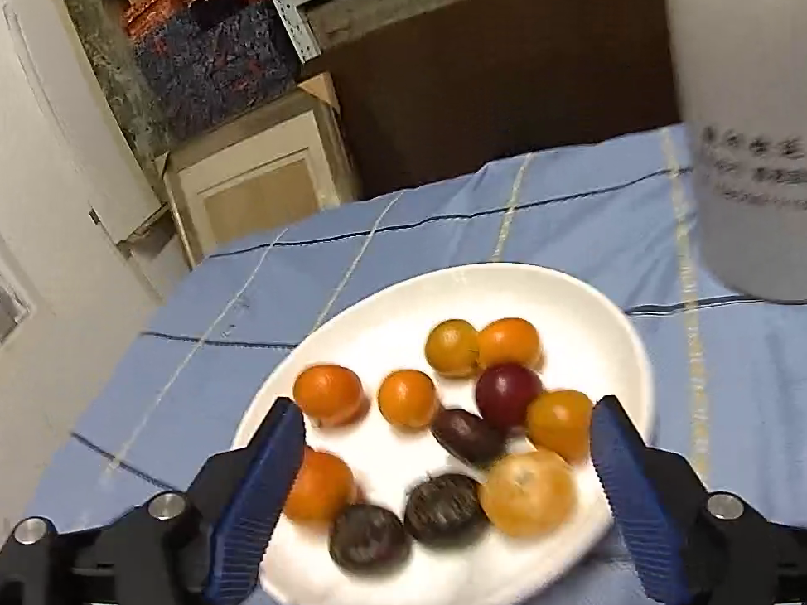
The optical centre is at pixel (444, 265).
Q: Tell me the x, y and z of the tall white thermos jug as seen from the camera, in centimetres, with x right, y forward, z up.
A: (15.6, 18.8, 12.8)
